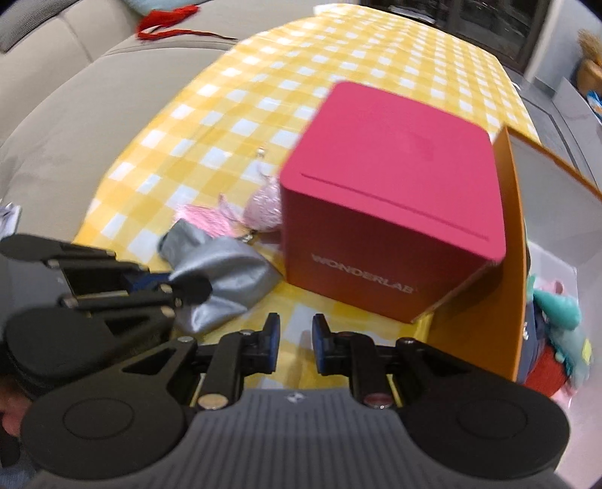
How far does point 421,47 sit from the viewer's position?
1.588 feet

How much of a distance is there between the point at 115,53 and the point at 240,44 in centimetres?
46.6

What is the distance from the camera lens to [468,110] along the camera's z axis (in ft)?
1.160

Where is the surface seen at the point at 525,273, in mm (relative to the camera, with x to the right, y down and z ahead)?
(110, 9, 102)

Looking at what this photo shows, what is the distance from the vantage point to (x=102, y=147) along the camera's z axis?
12.63 inches

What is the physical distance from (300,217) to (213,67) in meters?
0.414

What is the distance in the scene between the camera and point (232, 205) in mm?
254

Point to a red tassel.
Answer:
(165,18)

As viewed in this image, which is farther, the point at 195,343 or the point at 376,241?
the point at 376,241

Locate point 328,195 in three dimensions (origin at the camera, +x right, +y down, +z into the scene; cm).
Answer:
(1.3, -2.4, 11.6)

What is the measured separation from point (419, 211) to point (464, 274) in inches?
1.55

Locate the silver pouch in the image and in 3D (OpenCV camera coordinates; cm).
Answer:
(229,271), at (-4.4, 1.1, 18.2)

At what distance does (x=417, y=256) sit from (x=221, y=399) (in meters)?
0.102

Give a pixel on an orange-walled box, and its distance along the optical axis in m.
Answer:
[511,240], 0.122 m

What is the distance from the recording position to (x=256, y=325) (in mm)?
203

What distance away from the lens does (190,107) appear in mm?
335

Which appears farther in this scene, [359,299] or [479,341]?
[359,299]

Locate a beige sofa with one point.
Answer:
(67, 112)

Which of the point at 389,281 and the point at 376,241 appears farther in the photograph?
the point at 389,281

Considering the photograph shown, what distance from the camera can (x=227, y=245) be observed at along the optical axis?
18.2cm

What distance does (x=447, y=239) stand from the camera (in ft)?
0.350

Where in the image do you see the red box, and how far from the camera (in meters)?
(387, 210), 0.113 meters
